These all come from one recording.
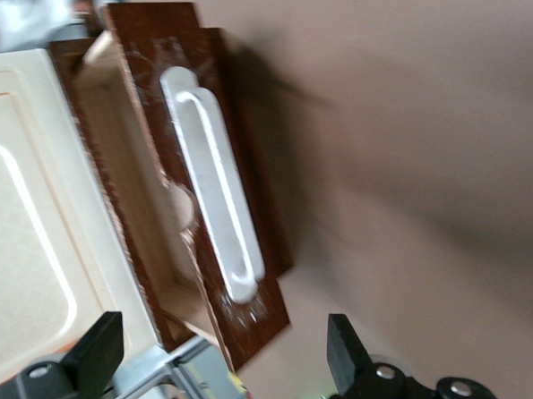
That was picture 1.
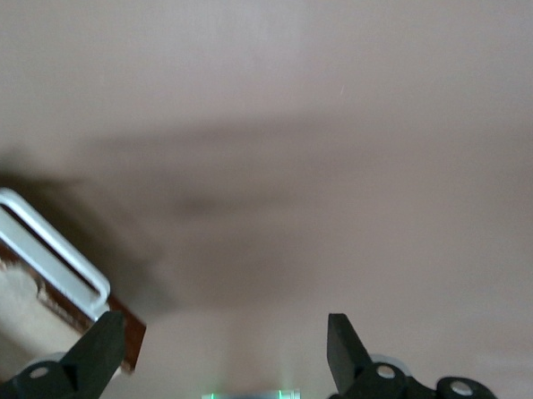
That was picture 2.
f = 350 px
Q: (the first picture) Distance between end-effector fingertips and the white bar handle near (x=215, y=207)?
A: 0.134m
